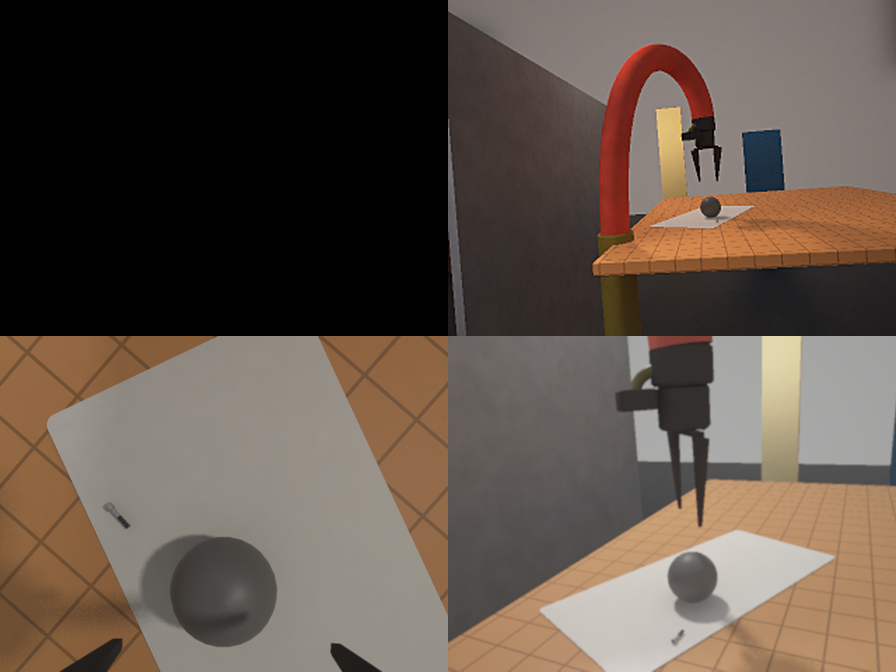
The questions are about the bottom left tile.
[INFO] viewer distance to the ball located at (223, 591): 183 millimetres.
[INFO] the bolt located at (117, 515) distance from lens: 245 millimetres.
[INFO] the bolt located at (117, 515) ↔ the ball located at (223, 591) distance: 106 millimetres.
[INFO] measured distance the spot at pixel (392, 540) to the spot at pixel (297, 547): 69 millimetres.
